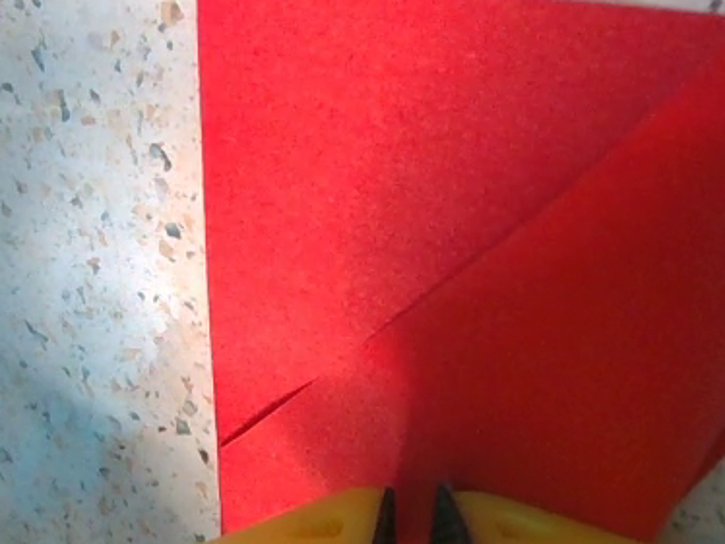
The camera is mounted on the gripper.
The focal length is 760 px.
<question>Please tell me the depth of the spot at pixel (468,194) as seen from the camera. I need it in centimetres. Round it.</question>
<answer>8 cm.</answer>
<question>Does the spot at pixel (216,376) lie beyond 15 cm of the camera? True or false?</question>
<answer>False.</answer>
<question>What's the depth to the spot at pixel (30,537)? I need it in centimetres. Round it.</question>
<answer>16 cm.</answer>
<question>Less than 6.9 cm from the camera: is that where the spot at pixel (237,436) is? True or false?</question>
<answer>False.</answer>
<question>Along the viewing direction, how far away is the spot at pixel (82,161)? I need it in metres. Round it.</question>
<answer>0.12 m.</answer>
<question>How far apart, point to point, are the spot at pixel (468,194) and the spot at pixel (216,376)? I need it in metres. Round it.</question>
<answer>0.05 m.</answer>
